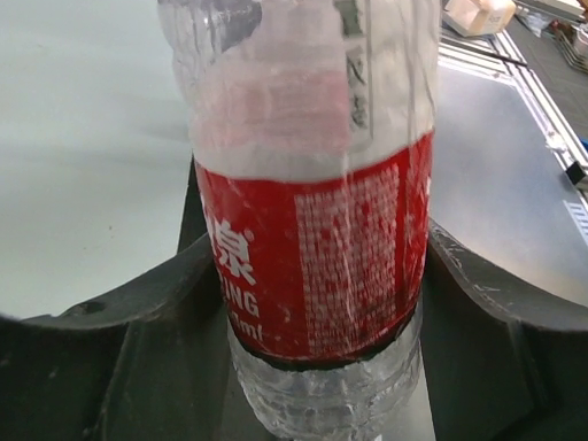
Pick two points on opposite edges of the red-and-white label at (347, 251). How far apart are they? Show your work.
True size ≈ 4.6 cm
Opposite edges: (217, 269), (425, 241)
Size in pixels = √((425 − 217)² + (269 − 241)²) = 210 px
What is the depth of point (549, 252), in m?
0.544
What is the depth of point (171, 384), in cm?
8.0
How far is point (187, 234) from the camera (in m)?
0.392
